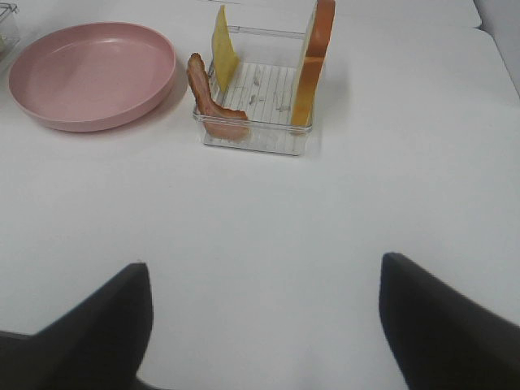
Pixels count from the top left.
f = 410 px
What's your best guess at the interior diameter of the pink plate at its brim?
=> 8 inches
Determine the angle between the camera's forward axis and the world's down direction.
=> 37°
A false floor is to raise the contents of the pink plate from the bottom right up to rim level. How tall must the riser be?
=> 1 inch
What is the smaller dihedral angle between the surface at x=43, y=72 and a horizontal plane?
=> 12°
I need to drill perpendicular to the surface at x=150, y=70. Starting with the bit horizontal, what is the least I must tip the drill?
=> 78°
